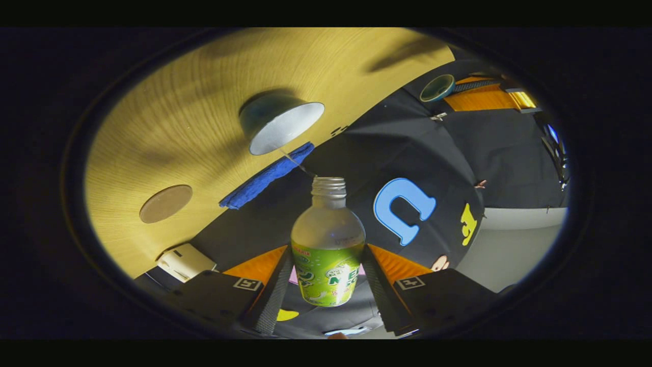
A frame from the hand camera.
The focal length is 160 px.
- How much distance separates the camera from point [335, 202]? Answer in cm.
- The distance from the camera to point [335, 202] is 11.9 cm.
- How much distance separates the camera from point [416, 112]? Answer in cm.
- The distance from the camera to point [416, 112] is 54.1 cm.
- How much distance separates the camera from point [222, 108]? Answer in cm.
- The distance from the camera to point [222, 108] is 9.7 cm.
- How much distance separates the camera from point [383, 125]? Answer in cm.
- The distance from the camera to point [383, 125] is 60.8 cm.
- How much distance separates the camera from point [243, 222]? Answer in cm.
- The distance from the camera to point [243, 222] is 43.8 cm.
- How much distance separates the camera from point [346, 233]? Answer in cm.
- The distance from the camera to point [346, 233] is 11.3 cm.
